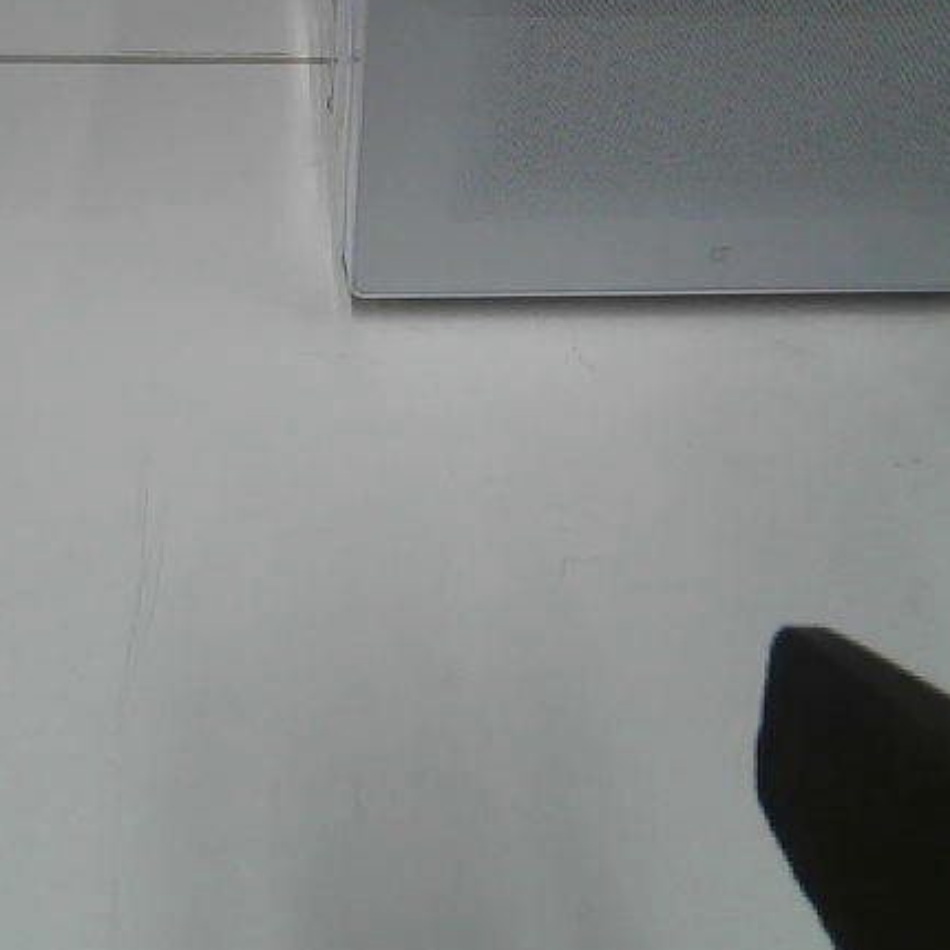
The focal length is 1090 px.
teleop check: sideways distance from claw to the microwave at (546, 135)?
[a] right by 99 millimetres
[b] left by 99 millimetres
a
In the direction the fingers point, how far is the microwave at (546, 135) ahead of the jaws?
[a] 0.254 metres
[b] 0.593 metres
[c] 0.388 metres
c
